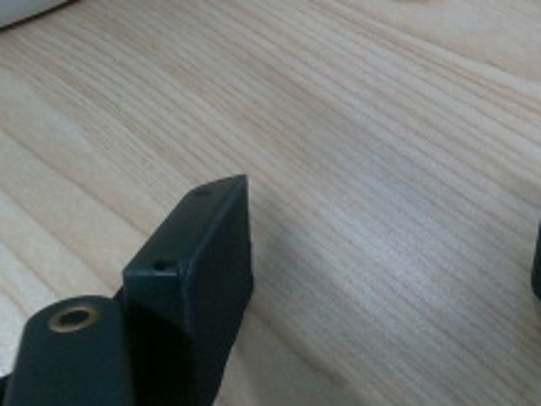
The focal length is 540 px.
**How much more distant than pixel (242, 343) is pixel (288, 97) in cm? Round it. Tell me briefly.**
Around 3 cm, I think.

**Give me the depth of pixel (65, 291). Report lengths in cm. Round it. Tell me briefly.**
About 12 cm from the camera.

**Work out how far pixel (134, 114) is from the camera's viewpoint. Report lengths in cm. Round it. Tell me briefly.**
Somewhere near 14 cm.

**depth from camera for pixel (114, 286)
Report lengths in cm. Round it. Tell me briefly.**
12 cm from the camera.

**Quick one: depth of pixel (190, 153) in cm? Round it. Answer in a sentence.**
The camera is 13 cm from pixel (190, 153).

**Camera-to-pixel (274, 234) range in cm? Round it. Tell me briefly.**
Close to 12 cm.

**In the actual world, pixel (65, 291) is how far from pixel (242, 343) in cm? Round it. Answer in a sentence.**
They're about 4 cm apart.

